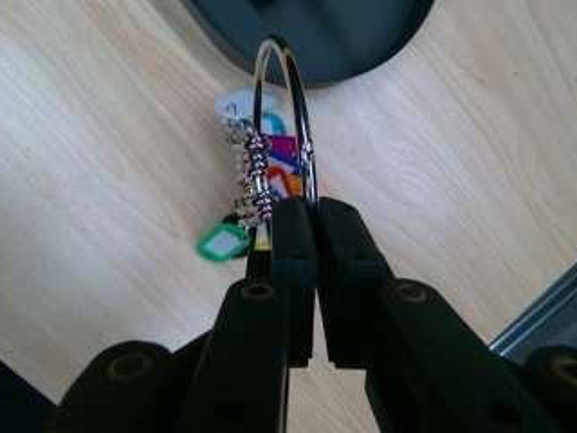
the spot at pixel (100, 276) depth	24.3 centimeters
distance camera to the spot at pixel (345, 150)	26.4 centimeters
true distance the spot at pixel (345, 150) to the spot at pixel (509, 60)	13.6 centimeters
